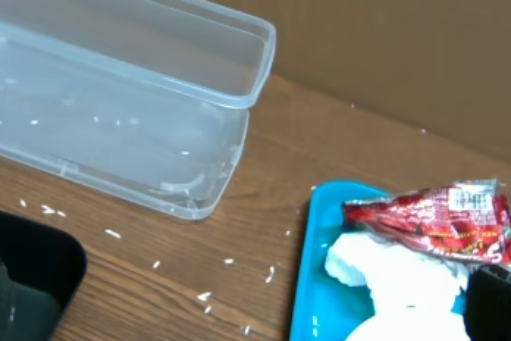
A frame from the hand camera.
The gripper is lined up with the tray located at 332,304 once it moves 6 cm right and 18 cm down.
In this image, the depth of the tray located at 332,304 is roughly 32 cm.
